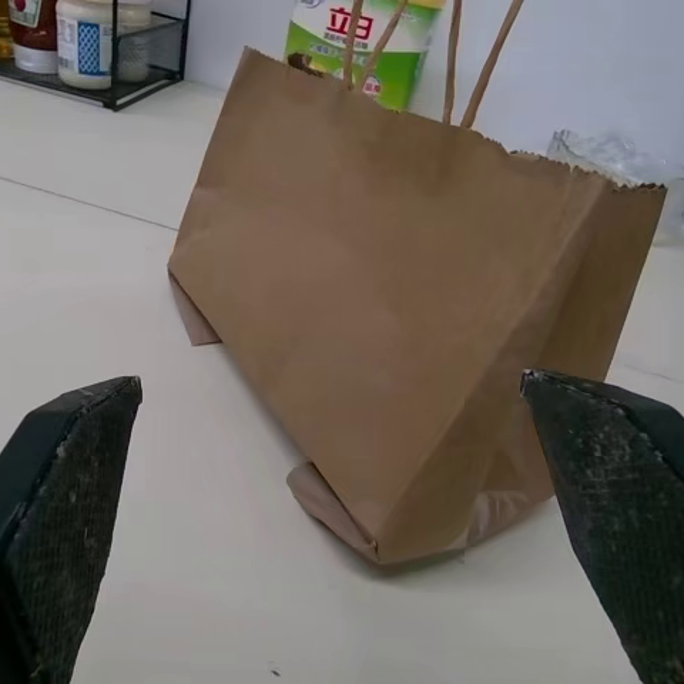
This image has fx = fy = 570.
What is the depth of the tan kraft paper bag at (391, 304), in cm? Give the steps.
True size ~ 14.1 cm
Edges: (319, 519), (452, 126)
Size in pixels = sqrt((452 - 319)**2 + (519 - 126)**2) = 415 px
Distance from the camera = focal length * true size / size in pixels = 570 * 14.1 / 415 = 19.4 cm
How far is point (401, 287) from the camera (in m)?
0.191
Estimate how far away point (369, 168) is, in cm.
21.1
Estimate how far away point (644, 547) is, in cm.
7.0
